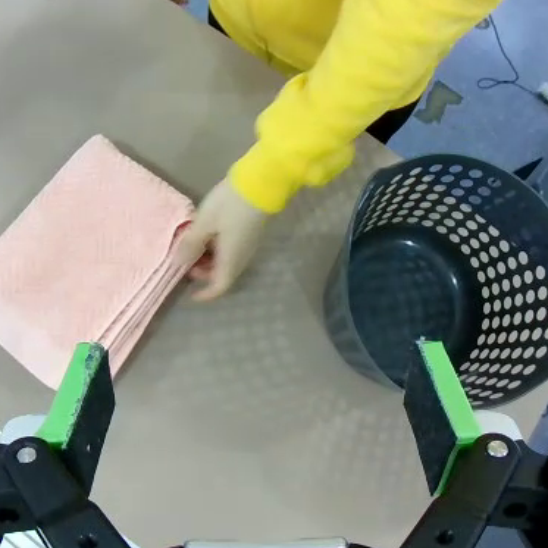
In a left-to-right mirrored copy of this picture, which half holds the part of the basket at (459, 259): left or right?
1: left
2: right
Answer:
1: left
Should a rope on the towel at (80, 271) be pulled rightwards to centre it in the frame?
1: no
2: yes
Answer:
2: yes
